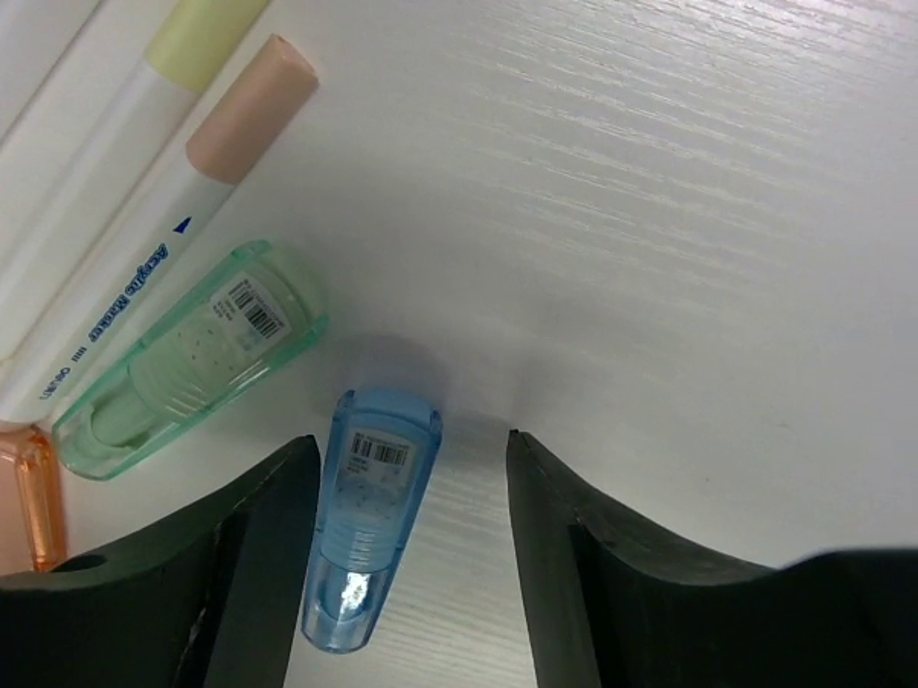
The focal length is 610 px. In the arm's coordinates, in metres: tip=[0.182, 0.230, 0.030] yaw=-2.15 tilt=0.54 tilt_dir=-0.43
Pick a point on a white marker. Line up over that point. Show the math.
White marker: pixel (279, 80)
Spot straight below the gripper: (411, 448)
Error right in the picture ≈ -0.025 m
Error up in the picture ≈ 0.084 m
Picture right, in the arm's axes = (cos(yaw), sin(yaw)) = (cos(-2.15), sin(-2.15)) = (-0.547, -0.837)
Picture up, in the arm's axes = (-sin(yaw), cos(yaw)) = (0.837, -0.547)
Move = error right · picture right + error up · picture up = -0.025 · (-0.547, -0.837) + 0.084 · (0.837, -0.547) = (0.084, -0.025) m
Target = tip + move = (0.182, 0.230) + (0.084, -0.025) = (0.266, 0.205) m
Length of the move = √(0.084² + (-0.025)²) = 0.088 m
Lined up already (within 0.02 m)? 0.088 ≥ 0.02, so no
